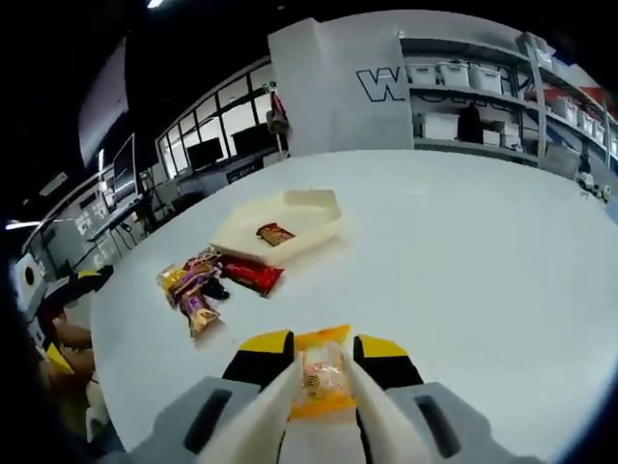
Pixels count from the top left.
Camera distance of point (434,361)? Use m. Digits only.
Answer: 0.115
Give me the depth of point (207,122). Use m. Digits only.
Answer: 3.385
Which one is farther, camera-wise: point (219,381) or point (229,311)?
Answer: point (229,311)
Tell me the distance between the camera and point (265,160). Use m. Digits only.
Answer: 2.325
Check: point (451,128) nearer than 3 m to camera?
Answer: Yes.
Camera distance of point (268,315)? Use m. Digits only.
Answer: 0.173
Work out how far point (434,361) is from point (268,315). Use m. Digits only.
Answer: 0.145
